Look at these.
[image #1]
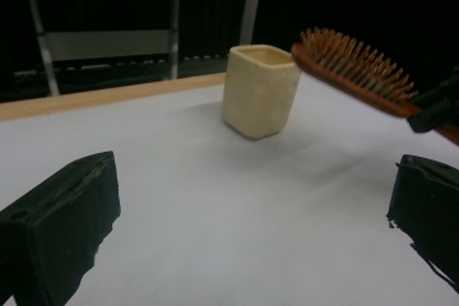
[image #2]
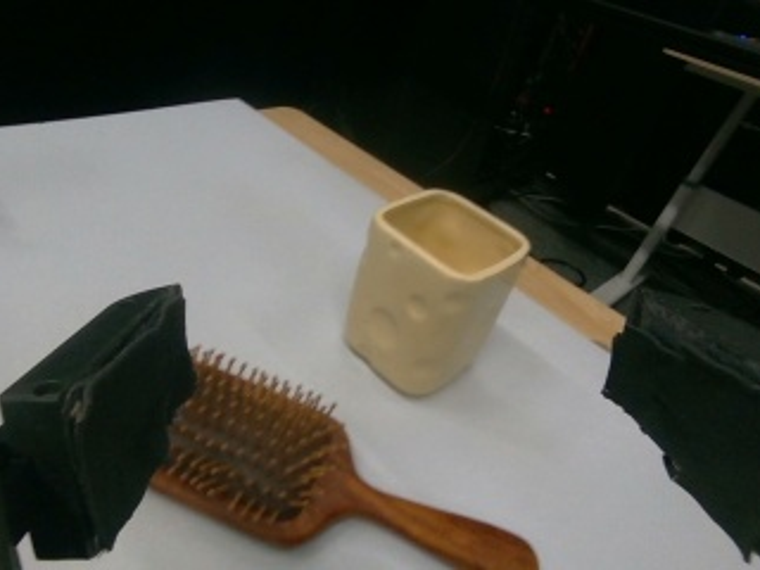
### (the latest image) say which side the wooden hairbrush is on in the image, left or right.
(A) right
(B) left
B

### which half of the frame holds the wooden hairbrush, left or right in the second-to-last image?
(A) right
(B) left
A

